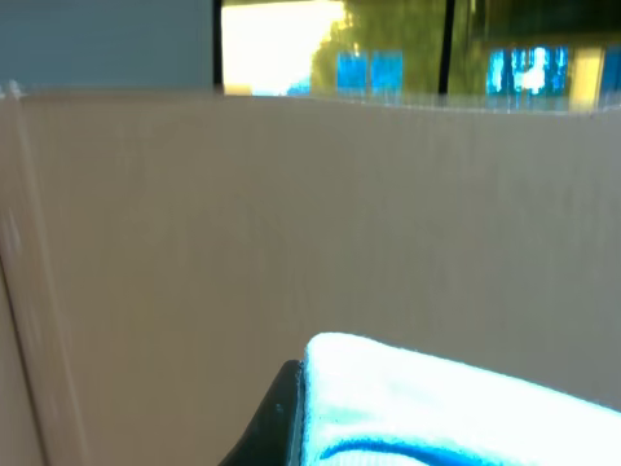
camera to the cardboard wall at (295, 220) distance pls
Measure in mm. 338
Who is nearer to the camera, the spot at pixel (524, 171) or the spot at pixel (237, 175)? spot at pixel (524, 171)
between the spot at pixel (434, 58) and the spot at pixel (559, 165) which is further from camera spot at pixel (434, 58)
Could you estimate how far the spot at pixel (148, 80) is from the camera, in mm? 2268
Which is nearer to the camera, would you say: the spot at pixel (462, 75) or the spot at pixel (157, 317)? spot at pixel (157, 317)
